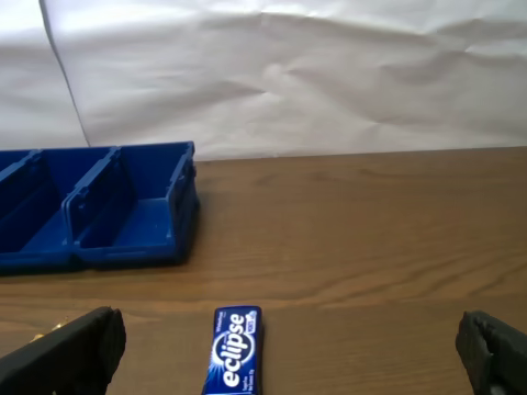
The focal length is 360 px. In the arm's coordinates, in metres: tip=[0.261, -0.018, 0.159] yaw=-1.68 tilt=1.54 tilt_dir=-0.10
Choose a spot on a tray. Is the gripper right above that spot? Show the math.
Tray: pixel (78, 214)
Going straight down, the gripper lands: below the picture
Error right in the picture ≈ -0.219 m
Error up in the picture ≈ 0.221 m
Picture right, in the arm's axes = (cos(yaw), sin(yaw)) = (cos(-1.68), sin(-1.68)) = (-0.109, -0.994)
Picture up, in the arm's axes = (-sin(yaw), cos(yaw)) = (0.994, -0.109)
Move = error right × picture right + error up × picture up = -0.219 × (-0.109, -0.994) + 0.221 × (0.994, -0.109) = (0.244, 0.194) m
New position = tip + move = (0.261, -0.018) + (0.244, 0.194) = (0.505, 0.176) m
Distance to move = √(0.244² + 0.194²) = 0.312 m
Lined up (within 0.02 m)? 0.312 ≥ 0.02, so no
